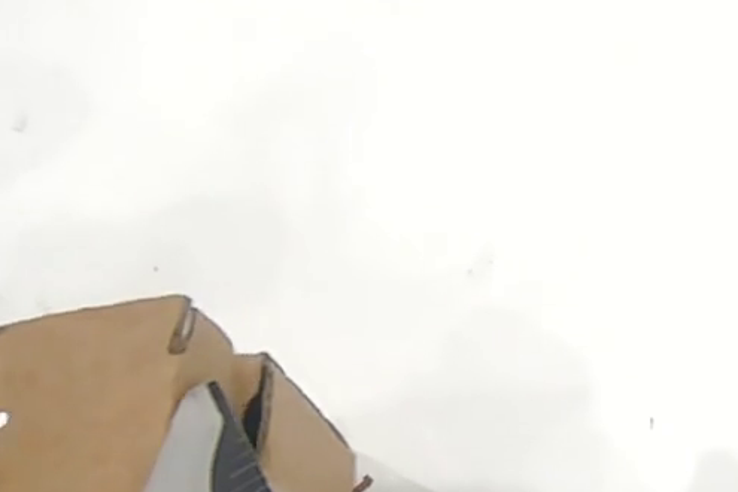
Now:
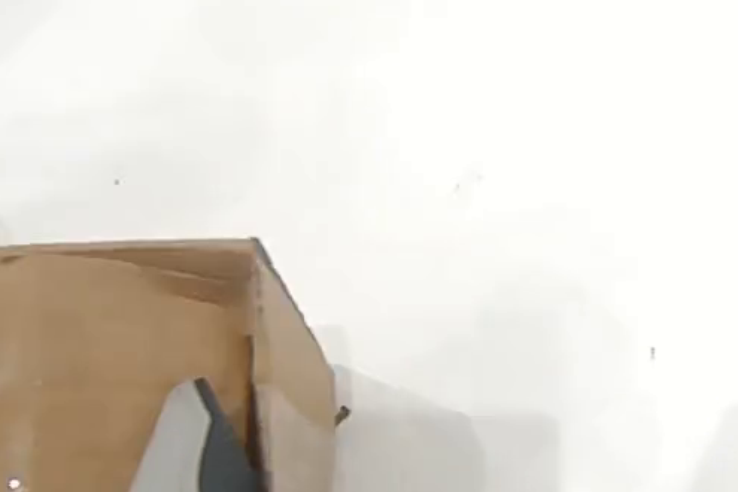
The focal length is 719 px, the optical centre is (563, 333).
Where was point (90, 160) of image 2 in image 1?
[126, 253]
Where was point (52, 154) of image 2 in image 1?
[91, 247]
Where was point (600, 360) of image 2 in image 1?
[597, 430]
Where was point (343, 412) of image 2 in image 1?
[360, 486]
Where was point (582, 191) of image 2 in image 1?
[577, 275]
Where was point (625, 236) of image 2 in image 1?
[617, 316]
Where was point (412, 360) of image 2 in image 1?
[424, 433]
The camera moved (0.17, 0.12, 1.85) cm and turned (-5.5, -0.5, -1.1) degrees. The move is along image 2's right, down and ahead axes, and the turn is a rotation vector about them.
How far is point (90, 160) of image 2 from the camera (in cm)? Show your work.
Match in image 1: (126, 253)
Lens distortion: too large to triangulate
Depth ~ 21.0 cm
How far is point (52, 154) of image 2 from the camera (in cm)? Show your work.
Match in image 1: (91, 247)
Lens distortion: too large to triangulate
Depth ~ 20.9 cm
